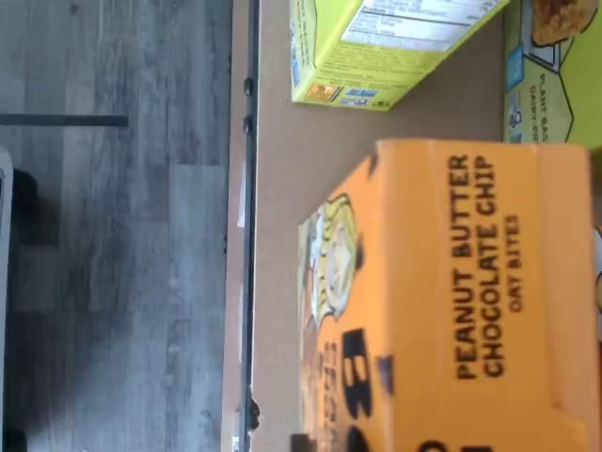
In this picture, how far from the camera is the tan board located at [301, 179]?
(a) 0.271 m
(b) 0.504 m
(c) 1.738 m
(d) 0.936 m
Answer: (a)
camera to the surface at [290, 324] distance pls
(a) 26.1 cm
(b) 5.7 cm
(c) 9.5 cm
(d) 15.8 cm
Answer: (a)
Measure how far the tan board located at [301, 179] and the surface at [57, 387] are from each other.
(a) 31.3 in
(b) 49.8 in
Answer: (a)
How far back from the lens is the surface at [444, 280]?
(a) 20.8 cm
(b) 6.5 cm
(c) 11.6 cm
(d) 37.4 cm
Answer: (c)
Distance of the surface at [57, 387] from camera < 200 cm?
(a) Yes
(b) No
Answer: (a)
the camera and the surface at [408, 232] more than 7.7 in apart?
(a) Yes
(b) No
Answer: (b)
